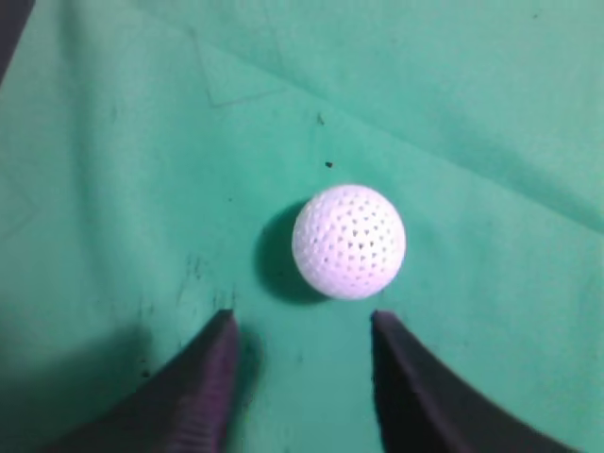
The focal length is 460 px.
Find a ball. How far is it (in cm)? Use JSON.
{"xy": [349, 241], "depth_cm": 14.9}
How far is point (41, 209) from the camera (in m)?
0.192
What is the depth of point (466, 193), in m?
0.189
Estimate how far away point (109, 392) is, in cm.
19.1
